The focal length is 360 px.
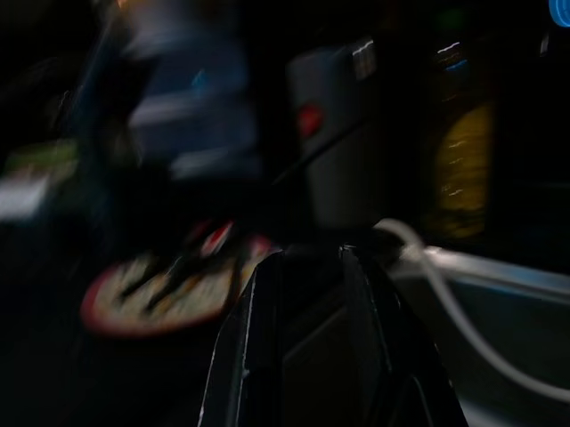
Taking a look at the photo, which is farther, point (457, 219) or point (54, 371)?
point (457, 219)

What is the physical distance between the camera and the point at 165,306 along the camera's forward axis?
1.234 feet

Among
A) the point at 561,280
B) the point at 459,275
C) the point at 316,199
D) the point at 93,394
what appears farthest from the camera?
the point at 316,199

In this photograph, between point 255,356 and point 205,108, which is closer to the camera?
point 255,356

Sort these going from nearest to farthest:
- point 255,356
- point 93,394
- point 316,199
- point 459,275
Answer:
point 255,356, point 93,394, point 459,275, point 316,199

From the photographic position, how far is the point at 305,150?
1.626 feet

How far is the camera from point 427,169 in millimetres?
460

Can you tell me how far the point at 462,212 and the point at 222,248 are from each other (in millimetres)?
306

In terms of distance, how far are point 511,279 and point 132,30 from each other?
601 millimetres

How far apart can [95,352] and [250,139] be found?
42.4cm

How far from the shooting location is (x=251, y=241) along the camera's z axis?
486 mm

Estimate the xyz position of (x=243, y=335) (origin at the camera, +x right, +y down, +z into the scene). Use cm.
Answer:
(-0.8, 2.6, 7.2)

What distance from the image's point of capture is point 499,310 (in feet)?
1.246

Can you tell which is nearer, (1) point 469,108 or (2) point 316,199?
(1) point 469,108

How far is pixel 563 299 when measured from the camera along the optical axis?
1.125 feet

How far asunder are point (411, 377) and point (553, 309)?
379mm

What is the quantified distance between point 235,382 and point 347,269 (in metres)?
0.046

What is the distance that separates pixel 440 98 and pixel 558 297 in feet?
0.790

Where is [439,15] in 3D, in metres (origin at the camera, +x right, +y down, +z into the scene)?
(0.172, -0.212, 0.393)

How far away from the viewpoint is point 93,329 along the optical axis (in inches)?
14.25

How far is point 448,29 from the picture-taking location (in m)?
0.387

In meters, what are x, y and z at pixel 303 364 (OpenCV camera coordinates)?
(0.019, 0.152, 0.344)

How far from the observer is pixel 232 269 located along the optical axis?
0.419 metres
